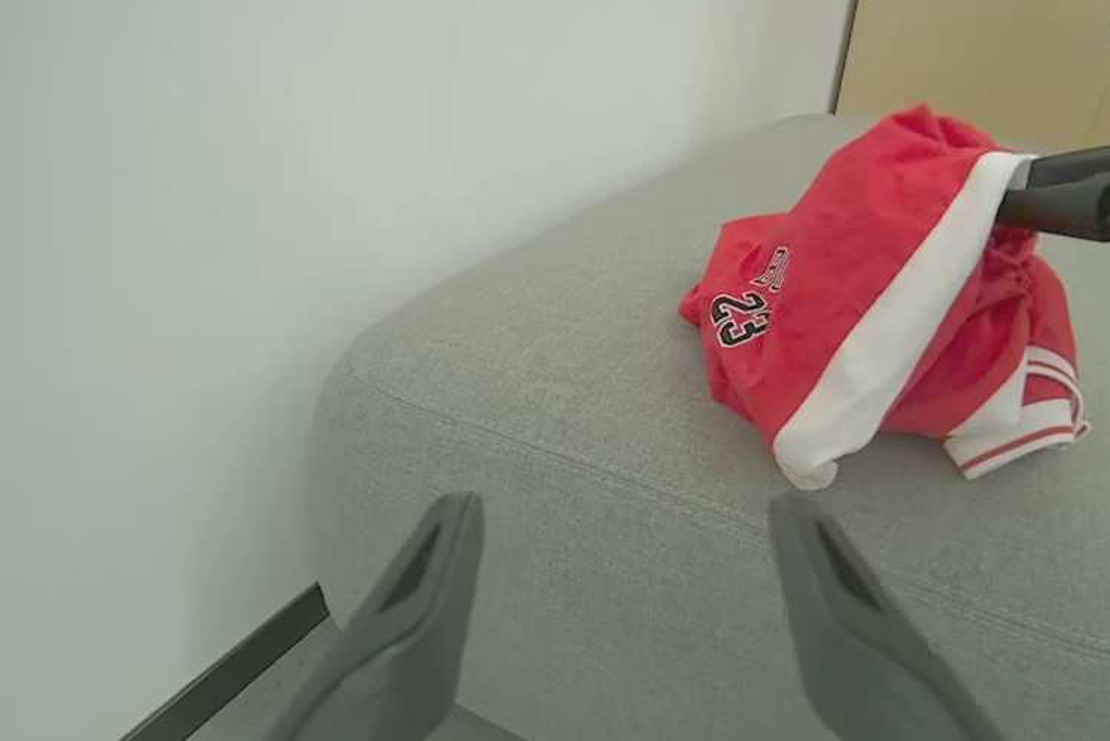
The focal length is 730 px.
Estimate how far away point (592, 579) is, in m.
0.37
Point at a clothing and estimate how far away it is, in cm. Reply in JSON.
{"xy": [876, 306], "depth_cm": 31.6}
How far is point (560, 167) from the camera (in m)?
0.78
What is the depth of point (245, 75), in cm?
44.0
